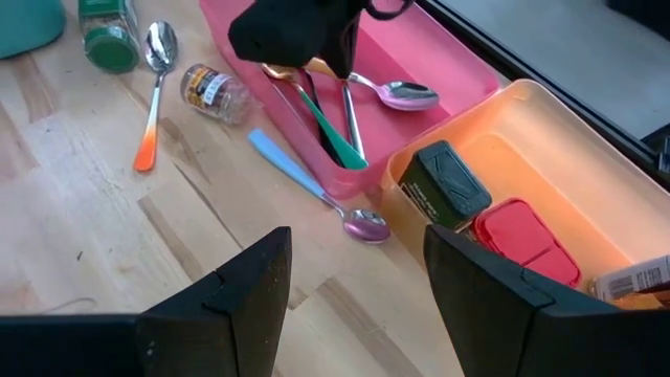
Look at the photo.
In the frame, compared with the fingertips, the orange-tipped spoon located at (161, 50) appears higher.
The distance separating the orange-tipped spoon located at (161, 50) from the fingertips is 34 cm.
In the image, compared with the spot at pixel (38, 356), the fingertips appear higher.
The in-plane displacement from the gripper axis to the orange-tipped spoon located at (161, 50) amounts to 19 cm to the left and 6 cm up.
